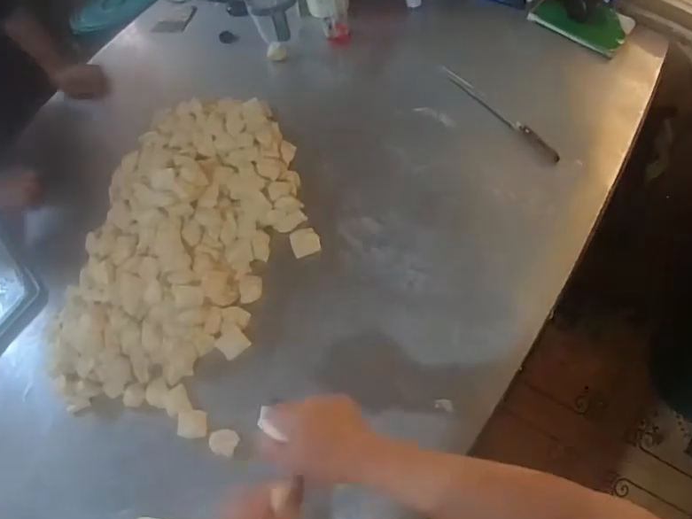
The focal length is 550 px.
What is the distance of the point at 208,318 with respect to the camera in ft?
2.55

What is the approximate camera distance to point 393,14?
108.2cm

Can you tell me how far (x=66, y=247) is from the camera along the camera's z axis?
0.93m

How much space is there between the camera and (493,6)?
1.07 meters

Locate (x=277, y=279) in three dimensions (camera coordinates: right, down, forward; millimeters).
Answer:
(-104, 29, 819)

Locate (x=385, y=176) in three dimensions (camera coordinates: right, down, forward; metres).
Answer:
(0.065, -0.136, 0.882)

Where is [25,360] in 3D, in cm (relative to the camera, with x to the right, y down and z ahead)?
(-55.9, 17.5, 82.3)

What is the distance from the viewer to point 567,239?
786 millimetres

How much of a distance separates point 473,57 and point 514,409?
0.95 meters

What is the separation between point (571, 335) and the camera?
4.417 ft

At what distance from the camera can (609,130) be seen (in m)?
0.87

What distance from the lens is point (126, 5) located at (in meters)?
1.87

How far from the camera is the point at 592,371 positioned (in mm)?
1324

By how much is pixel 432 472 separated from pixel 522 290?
0.39 metres
